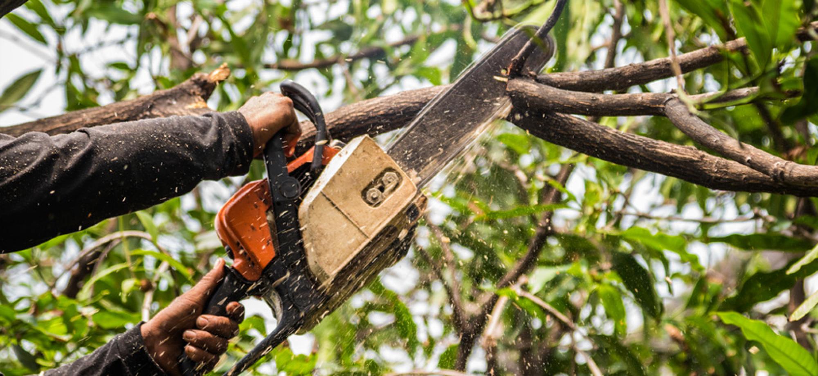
### Estimate the true distance between the jacket cuff at (240, 141) and the chainsaw engine casing at (330, 224). [cm]
The straight-line distance between the jacket cuff at (240, 141) and the chainsaw engine casing at (330, 224) is 19 cm.

### Let me know the depth of the orange chainsaw housing. [cm]
The camera is separated from the orange chainsaw housing by 137 cm.

### Please tell me the depth of the chainsaw chain brake lever as seen from the camera. [cm]
The distance between the lens and the chainsaw chain brake lever is 142 cm.

